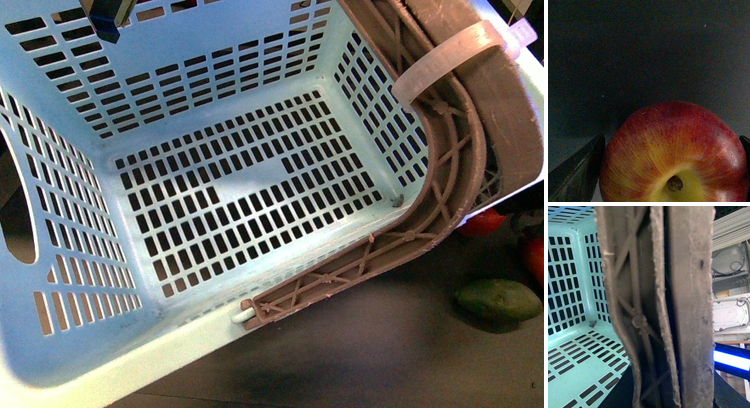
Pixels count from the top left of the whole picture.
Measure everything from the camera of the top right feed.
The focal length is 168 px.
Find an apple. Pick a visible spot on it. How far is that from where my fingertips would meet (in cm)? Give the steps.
Where the fingertips would meet: pixel (670, 140), depth: about 10.0 cm
Apple: pixel (674, 143), depth: about 7.2 cm
Ahead = object depth - fingertip depth = 7.2 - 10.0 = -2.8 cm
Right of the fingertips: about -0.1 cm
Down from the fingertips: about -0.5 cm
Total distance = sqrt(ahead^2 + right^2 + down^2) = sqrt((-2.8)^2 + (-0.1)^2 + (-0.5)^2) = 2.8 cm
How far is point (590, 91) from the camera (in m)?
0.117
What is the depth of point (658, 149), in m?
0.072
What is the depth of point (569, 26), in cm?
11.0
